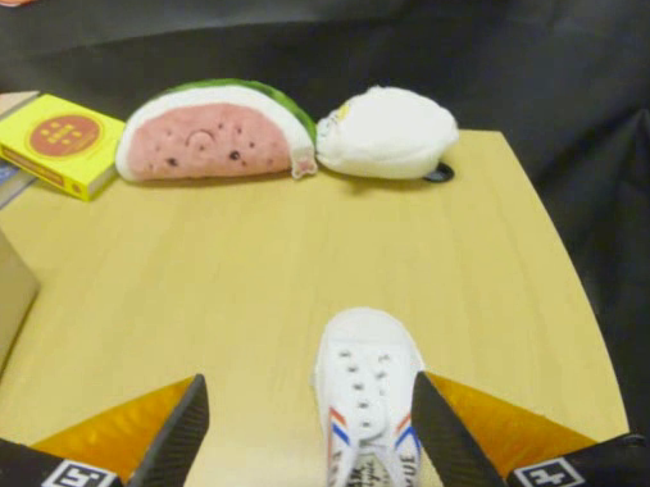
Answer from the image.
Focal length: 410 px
How far is the small white shoe at (368, 428) from me, looking through this camera? No need to be exact.
Approx. 25 centimetres
what depth is the surface at (417, 189) at
No need to be exact.
Approx. 57 centimetres
am i right that the surface at (117, 115) is further from camera than the watermelon-slice plush at (216, 135)
Return a boolean.
True
Let me know the depth of the white plush at (386, 132). No need to be exact.
Approx. 51 centimetres
From this vantage point, how far off is the wooden table at (255, 269)? No need to be exact.
Approx. 44 centimetres
Tell me the distance from the camera to the surface at (446, 254). No need to be exact.
Approx. 45 centimetres
How far is the surface at (117, 115) located from the wooden table at (255, 269)? No need to be exact.
Approx. 66 centimetres
Which is nearer to the camera, would you say: the surface at (199, 467) or the surface at (480, 450)?
The surface at (480, 450)
